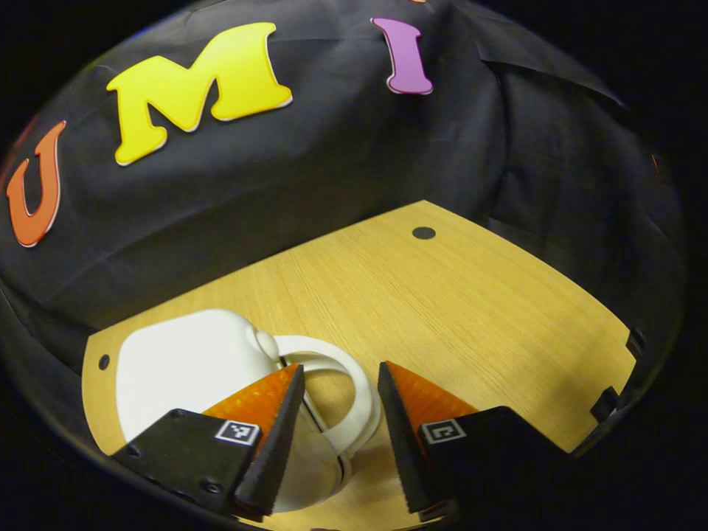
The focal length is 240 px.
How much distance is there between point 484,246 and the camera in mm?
444

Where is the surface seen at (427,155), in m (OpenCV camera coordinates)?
(0.190, -0.321, 0.518)

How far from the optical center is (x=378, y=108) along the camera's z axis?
39.2cm

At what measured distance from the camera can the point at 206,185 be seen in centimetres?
32.7

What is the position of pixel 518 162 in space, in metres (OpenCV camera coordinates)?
(0.498, -0.351, 0.506)

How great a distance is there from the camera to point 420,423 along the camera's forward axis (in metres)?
0.074

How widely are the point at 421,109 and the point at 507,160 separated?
13.10 inches

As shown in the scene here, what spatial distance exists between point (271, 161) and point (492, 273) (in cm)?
46.9

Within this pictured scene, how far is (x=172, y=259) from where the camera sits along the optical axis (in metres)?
0.361

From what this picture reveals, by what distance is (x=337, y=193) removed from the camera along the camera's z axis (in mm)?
476

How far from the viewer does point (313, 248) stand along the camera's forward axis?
0.500m

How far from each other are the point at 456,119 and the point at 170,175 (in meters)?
0.664

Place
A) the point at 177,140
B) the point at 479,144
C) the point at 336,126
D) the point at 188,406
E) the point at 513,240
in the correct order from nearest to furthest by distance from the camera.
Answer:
the point at 188,406
the point at 177,140
the point at 336,126
the point at 479,144
the point at 513,240

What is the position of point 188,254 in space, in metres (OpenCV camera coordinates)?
(-0.325, -0.027, 0.376)

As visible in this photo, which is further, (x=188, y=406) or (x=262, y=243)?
(x=262, y=243)

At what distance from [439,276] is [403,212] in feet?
0.837

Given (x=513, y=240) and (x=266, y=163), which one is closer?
(x=266, y=163)

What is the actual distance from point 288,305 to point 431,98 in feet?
2.057

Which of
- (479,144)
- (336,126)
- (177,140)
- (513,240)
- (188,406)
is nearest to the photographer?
(188,406)

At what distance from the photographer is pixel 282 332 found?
345 mm

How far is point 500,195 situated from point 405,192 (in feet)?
1.146

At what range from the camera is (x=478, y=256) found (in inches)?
16.68
